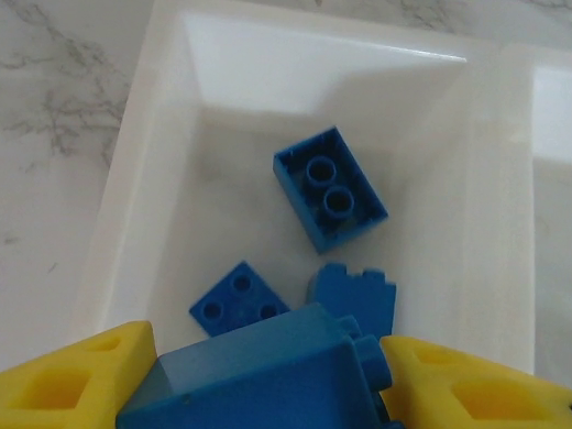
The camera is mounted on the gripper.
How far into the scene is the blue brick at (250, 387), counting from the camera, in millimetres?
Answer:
approx. 64 mm
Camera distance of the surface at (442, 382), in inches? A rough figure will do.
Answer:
approx. 3 in
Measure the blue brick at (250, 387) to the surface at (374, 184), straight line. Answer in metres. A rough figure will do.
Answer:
approx. 0.16 m
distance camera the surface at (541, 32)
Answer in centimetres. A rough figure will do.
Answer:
approx. 25 cm
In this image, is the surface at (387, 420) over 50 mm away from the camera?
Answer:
yep
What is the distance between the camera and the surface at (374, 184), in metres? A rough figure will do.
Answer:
approx. 0.22 m
